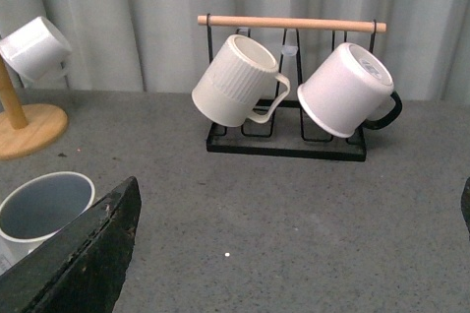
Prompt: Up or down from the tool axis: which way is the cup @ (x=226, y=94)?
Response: down

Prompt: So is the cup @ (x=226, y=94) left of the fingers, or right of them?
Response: left

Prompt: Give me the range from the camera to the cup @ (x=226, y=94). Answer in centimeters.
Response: 48.8

